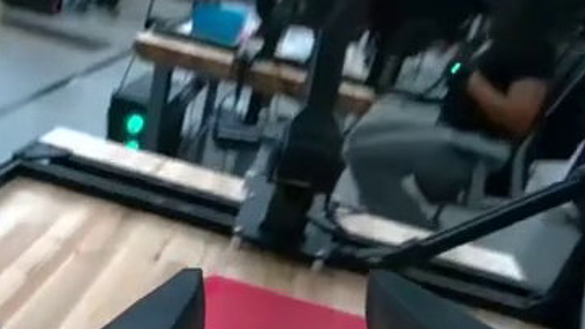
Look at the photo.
Prompt: I'd like the distance from the camera to the point at <169, 141>. Answer in meters.
Response: 2.12m

Prompt: Need to know the nearer one: the point at <576, 263> or the point at <182, 55>.
Response: the point at <576, 263>

Prompt: How far is the point at <289, 148> from where the picture was taken, in meters?
Response: 0.62m

Prompt: What is the depth separation between the point at <289, 86> and the point at <47, 125>, the farther of the two, in meters?
Response: 1.30m

Prompt: How much distance separates the camera from the point at <328, 243>, in meters?
Response: 0.68m

Prompt: Can you estimate how far the point at <576, 263> is from the point at <328, 243>, in meters?
Response: 0.29m

Prompt: If you stretched a string from the point at <182, 55> straight to the point at <289, 148>, how long would it be, in meters?
Response: 1.14m

